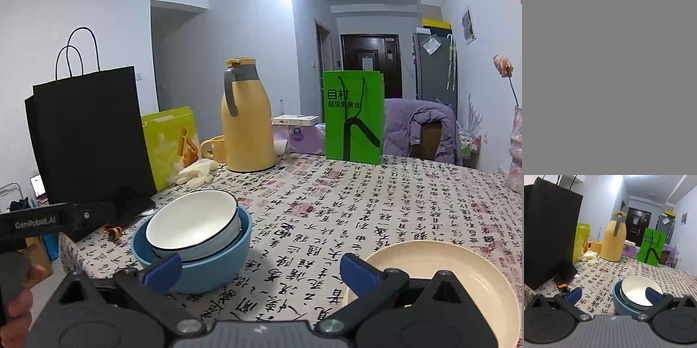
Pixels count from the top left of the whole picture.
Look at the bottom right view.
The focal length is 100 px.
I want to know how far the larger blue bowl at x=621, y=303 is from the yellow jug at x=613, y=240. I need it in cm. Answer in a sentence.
The 3D distance between the larger blue bowl at x=621, y=303 and the yellow jug at x=613, y=240 comes to 45.6cm.
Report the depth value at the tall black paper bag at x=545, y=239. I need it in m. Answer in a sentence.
Along the camera's viewing axis, the tall black paper bag at x=545, y=239 is 0.254m out.
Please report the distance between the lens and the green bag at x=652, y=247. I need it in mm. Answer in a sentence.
From the viewpoint of this photo, the green bag at x=652, y=247 is 733mm away.
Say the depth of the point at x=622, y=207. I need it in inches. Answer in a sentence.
The point at x=622, y=207 lies at roughly 156.6in from the camera.
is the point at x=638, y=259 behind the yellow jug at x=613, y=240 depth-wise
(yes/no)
Yes
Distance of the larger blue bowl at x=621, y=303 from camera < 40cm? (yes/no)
Yes
